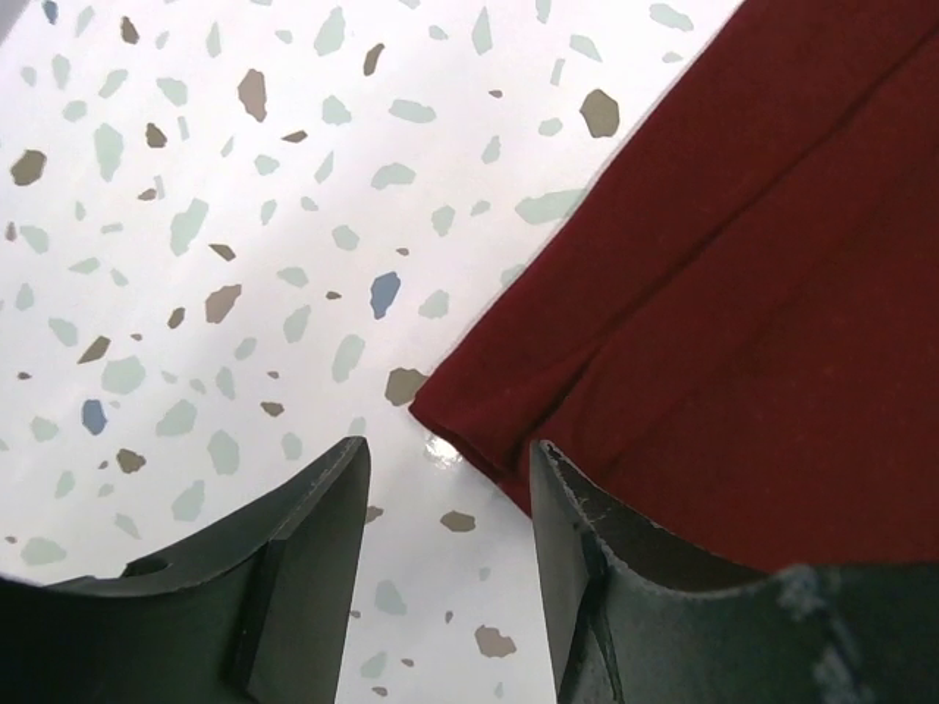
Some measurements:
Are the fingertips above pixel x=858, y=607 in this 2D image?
Yes.
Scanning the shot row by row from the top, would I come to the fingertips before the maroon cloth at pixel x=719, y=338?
No.
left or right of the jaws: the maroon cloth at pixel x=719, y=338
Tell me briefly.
right
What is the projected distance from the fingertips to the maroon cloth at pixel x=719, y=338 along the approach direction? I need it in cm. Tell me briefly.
Roughly 6.1 centimeters.
